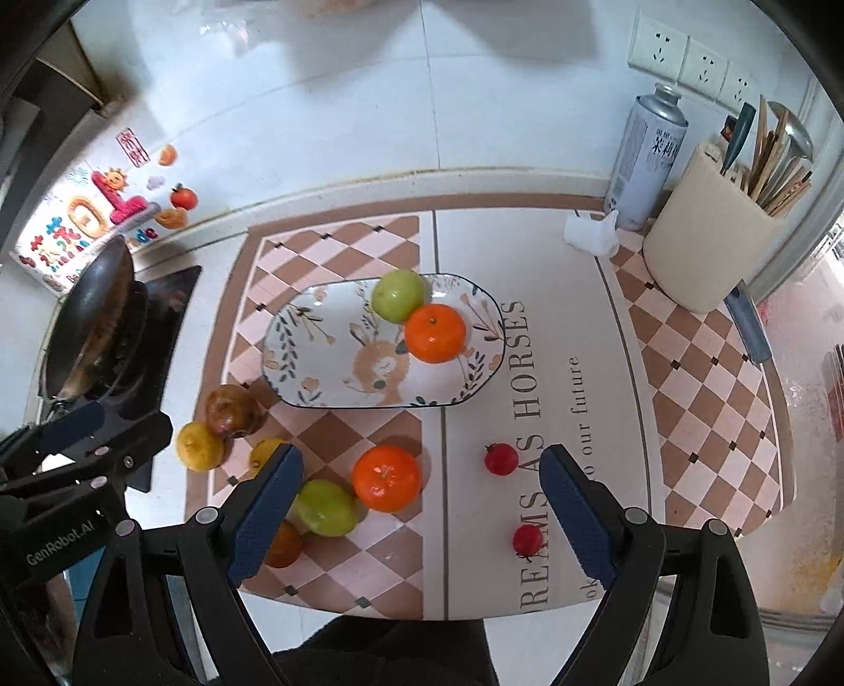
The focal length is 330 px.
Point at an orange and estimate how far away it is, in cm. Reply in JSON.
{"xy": [435, 334], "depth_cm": 31.6}
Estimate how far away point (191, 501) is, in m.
0.323
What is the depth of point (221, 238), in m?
0.515
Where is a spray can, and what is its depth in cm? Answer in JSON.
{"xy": [646, 159], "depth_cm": 29.8}
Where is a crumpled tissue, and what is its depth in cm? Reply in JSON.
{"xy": [594, 232], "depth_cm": 40.5}
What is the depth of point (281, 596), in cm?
27.1
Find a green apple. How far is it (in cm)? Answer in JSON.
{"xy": [399, 296], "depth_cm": 33.6}
